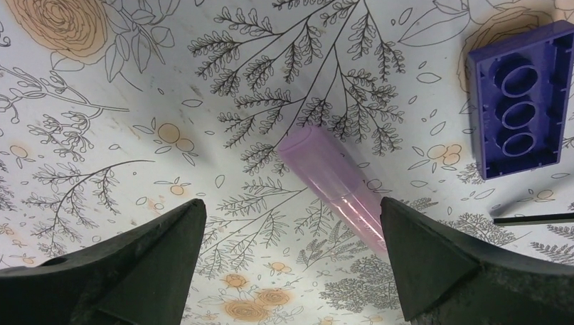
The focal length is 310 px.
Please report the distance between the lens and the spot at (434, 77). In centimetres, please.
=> approx. 13 cm
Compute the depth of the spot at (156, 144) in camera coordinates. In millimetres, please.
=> approx. 165 mm
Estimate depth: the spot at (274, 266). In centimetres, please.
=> approx. 23 cm
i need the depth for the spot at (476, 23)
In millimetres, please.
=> approx. 113 mm
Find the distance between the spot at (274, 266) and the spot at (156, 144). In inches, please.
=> approx. 5 in
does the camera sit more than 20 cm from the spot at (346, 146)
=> no
